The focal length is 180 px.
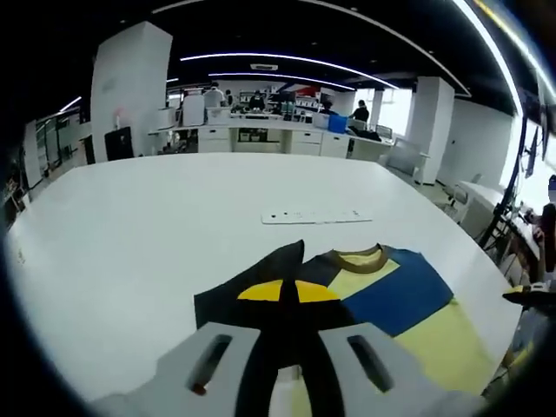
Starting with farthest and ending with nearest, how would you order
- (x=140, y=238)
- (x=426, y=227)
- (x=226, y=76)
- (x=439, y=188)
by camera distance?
(x=226, y=76) > (x=439, y=188) > (x=426, y=227) > (x=140, y=238)

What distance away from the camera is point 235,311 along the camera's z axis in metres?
0.076

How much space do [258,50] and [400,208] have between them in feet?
16.731

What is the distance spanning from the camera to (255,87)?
593.6 centimetres

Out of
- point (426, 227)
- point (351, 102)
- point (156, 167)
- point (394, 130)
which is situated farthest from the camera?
point (351, 102)

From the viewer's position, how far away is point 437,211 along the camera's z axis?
22.54 inches

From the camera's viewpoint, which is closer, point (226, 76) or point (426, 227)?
point (426, 227)

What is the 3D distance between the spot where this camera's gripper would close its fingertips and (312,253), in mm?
233

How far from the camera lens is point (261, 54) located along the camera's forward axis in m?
3.572

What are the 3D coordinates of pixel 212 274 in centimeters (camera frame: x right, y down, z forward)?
(-12.4, 11.7, 27.4)

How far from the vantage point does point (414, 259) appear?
1.075 ft

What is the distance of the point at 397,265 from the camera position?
0.316 meters

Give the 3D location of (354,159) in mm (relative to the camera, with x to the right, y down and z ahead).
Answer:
(1397, -907, 3484)

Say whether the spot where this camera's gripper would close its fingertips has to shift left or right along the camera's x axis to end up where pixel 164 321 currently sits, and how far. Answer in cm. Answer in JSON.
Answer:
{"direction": "left", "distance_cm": 17.1}

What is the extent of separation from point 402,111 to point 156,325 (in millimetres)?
6370

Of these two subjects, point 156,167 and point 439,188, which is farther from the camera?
point 439,188

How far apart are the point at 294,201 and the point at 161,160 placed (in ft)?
2.422

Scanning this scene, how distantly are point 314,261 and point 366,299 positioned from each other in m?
0.117

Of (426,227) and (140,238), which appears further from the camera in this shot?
(426,227)

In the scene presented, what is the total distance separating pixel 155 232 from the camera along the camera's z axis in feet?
1.091

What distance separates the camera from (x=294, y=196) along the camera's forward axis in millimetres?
543

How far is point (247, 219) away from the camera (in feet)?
1.388

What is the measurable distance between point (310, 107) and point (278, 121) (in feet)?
11.489

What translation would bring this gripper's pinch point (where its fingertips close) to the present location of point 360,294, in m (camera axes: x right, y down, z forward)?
(0.124, 0.099, 0.133)

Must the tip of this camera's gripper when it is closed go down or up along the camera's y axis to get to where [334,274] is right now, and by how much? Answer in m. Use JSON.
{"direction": "down", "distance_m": 0.073}

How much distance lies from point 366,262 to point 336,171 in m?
0.540

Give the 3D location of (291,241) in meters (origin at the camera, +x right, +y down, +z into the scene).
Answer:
(0.011, 0.077, 0.368)
